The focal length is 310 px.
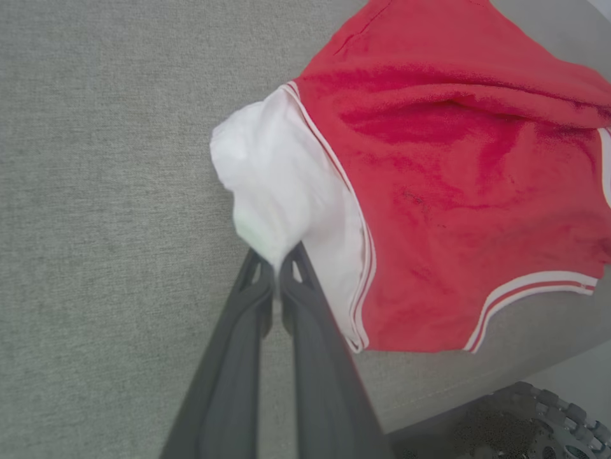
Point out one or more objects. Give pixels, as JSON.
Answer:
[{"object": "white sleeve", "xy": [278, 185]}]

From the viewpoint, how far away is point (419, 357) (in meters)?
0.20

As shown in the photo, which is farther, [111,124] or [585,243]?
[585,243]

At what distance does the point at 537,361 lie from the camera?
9.32 inches

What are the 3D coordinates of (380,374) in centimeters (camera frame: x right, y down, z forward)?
(4.4, 8.6, 18.9)

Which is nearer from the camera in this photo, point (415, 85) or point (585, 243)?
point (415, 85)

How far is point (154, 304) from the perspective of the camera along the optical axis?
0.15 meters

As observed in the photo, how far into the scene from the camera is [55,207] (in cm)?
14.9

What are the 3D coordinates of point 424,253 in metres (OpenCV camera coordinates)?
(0.075, 0.015, 0.201)

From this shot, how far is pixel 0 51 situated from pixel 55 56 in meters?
0.03

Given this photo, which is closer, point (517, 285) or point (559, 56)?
point (517, 285)

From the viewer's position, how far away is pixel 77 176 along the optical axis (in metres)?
0.15

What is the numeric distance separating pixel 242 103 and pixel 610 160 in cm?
32.8

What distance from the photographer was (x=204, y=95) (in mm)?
190

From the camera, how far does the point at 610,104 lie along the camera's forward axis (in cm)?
26.8

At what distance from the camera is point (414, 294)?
0.19m

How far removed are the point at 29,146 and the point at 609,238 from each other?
41.6cm

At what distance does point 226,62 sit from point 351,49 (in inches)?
3.49
